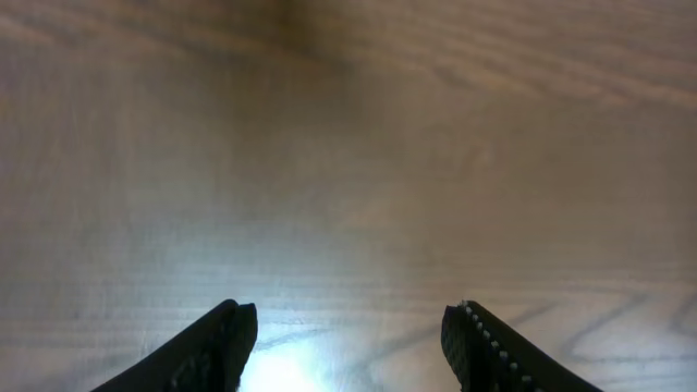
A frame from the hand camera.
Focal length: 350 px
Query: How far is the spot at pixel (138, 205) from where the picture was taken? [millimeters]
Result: Roughly 215 millimeters from the viewpoint.
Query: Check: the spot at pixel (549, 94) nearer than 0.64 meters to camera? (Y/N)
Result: Y.
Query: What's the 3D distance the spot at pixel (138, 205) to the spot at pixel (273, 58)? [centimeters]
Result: Estimated: 12.6 centimeters.
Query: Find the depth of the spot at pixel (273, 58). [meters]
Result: I'd estimate 0.233 meters.
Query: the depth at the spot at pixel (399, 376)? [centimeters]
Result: The camera is 27.1 centimeters from the spot at pixel (399, 376).
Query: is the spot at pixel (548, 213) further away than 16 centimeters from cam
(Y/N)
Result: Y.
